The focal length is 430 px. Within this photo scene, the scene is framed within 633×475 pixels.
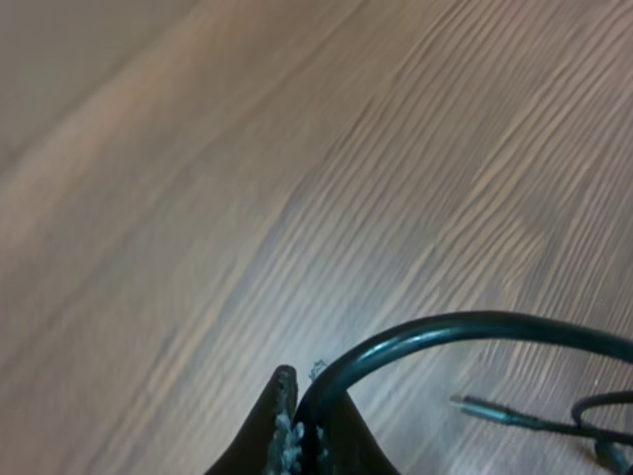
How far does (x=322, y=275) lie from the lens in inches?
13.07

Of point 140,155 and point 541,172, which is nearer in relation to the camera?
point 541,172

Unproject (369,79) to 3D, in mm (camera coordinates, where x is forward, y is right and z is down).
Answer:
(412, 51, -152)

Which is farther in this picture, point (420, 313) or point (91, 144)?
point (91, 144)

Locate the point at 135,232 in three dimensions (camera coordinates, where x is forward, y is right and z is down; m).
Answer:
(0.366, -0.156, -0.004)

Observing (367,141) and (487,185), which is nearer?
(487,185)

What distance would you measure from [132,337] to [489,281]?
0.273m

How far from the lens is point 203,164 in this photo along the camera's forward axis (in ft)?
1.279

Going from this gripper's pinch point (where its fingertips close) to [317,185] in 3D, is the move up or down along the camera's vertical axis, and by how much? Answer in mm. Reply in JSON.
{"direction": "up", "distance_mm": 78}

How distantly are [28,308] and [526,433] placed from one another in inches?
15.10

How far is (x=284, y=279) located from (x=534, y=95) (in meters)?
0.277

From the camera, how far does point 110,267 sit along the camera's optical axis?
0.354 metres

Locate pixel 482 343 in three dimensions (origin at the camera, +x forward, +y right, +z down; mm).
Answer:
(298, 115, 74)

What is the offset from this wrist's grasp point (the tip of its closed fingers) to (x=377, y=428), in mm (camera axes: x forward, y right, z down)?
(187, 42, 92)

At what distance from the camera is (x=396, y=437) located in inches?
10.98

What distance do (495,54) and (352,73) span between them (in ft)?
0.449

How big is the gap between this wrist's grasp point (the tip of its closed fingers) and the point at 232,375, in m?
0.229

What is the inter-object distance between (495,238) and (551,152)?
97mm

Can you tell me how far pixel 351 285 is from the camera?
0.326m

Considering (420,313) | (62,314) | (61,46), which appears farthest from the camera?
(61,46)

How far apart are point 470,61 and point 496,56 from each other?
0.083ft

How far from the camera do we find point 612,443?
0.868 ft

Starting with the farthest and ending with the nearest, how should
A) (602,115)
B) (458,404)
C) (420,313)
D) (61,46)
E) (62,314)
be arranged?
(61,46)
(602,115)
(62,314)
(420,313)
(458,404)

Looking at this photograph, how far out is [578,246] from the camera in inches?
12.63

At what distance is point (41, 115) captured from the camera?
0.420 metres

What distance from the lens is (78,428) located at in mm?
302

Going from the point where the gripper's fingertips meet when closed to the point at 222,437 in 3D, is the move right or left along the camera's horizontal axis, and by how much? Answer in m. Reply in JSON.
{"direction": "left", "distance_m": 0.063}
